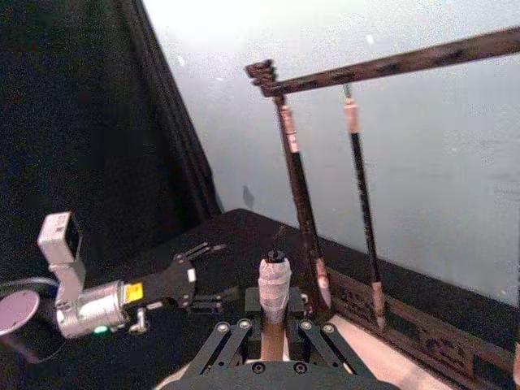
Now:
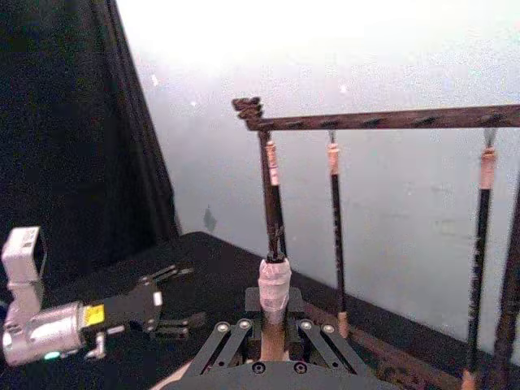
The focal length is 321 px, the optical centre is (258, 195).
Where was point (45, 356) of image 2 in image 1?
[95, 330]
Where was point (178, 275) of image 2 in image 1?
[211, 251]
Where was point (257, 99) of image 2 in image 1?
[270, 62]
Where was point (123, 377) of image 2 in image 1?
[170, 348]
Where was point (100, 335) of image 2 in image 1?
[140, 310]
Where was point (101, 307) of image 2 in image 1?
[139, 285]
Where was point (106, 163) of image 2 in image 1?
[144, 148]
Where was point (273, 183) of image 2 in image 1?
[293, 150]
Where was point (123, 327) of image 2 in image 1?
[161, 303]
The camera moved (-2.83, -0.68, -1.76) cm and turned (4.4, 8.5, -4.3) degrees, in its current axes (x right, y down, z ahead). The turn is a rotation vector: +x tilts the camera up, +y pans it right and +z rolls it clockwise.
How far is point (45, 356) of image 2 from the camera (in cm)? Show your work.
In image 1: (95, 330)
Lens distortion: small
With the camera's turn undone = (95, 330) rotated by (-4.4, -8.5, 4.3) degrees = (9, 359)
Shift in x = 9 - 45 = -36 px
Pixels from centre = 9 - 258 = -249 px
Depth = (focal length · move right - pixels from centre · move ahead) / shift = (321 · (-2.83) - (-249) · (-1.76)) / (-36) = (-908.43 - 438.24) / (-36) = -1346.67 / (-36) = 37.4 cm
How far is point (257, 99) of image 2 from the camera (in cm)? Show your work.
In image 1: (270, 62)
Lens distortion: small
With the camera's turn undone = (270, 62) rotated by (-4.4, -8.5, 4.3) degrees = (231, 89)
Shift in x = 231 - 257 = -26 px
Pixels from centre = 231 - 258 = -27 px
Depth = (focal length · move right - pixels from centre · move ahead) / shift = (321 · (-2.83) - (-27) · (-1.76)) / (-26) = (-908.43 - 47.52) / (-26) = -955.95 / (-26) = 36.8 cm
